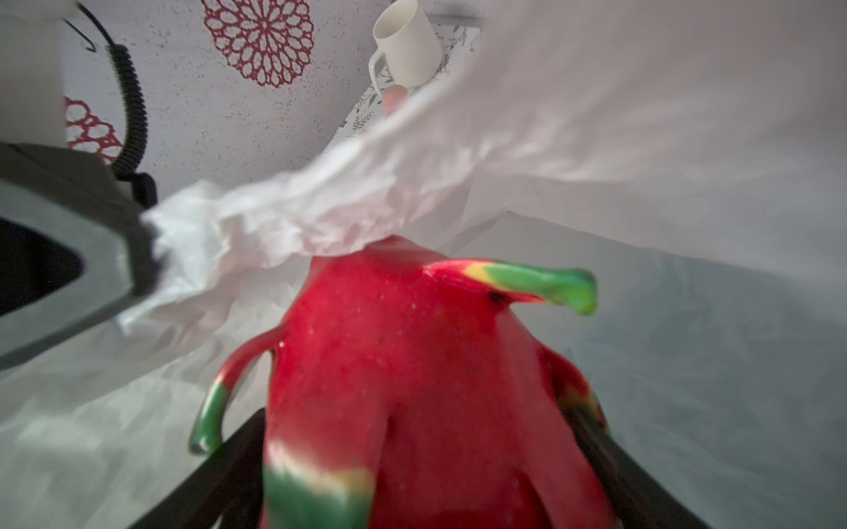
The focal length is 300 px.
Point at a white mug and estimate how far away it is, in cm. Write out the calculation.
Position in the image: (404, 35)
Edge pixels: (374, 53), (435, 35)
Apparent size = √((435 − 374)² + (53 − 35)²) = 64 px
Real size ≈ 10.0 cm
Depth = focal length × real size ÷ apparent size = 300 × 10.0 ÷ 64 = 46.9 cm
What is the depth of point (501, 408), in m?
0.070
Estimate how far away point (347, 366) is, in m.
0.070
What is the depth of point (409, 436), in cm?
6.5
